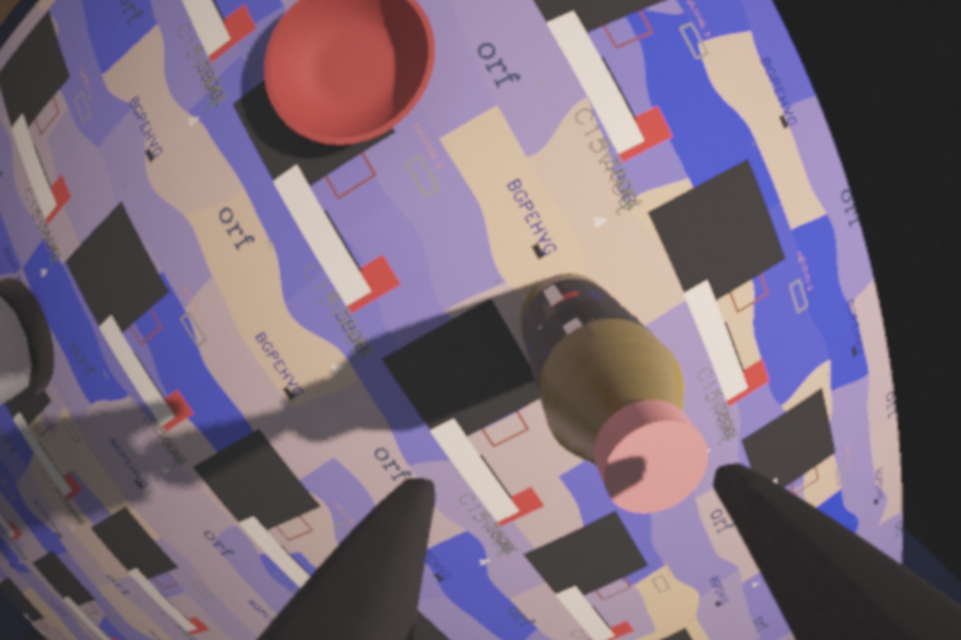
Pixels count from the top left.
does the gripper need to shift right to line up with the bowl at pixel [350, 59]
Format: JSON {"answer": false}
what correction lines the end effector up with the spot at pixel [462, 603]? horizontal and vertical
Measure in cm. Round it. Format: JSON Count right and up as positive. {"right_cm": -5, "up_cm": -22}
Which way is the bottle from the gripper, left or right? Format: JSON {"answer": "right"}
Lining up with the spot at pixel [123, 173] — what's the left/right and up/down move for the gripper, in cm? Round it. Format: JSON Positive means right and up. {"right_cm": -24, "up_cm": 9}
Left or right of the claw is the spot at pixel [173, 423]? Format: JSON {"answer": "left"}
What is the depth gap between the gripper fingertips and the bottle, along the approach direction only, in cm? Round it. Format: JSON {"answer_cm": 4}
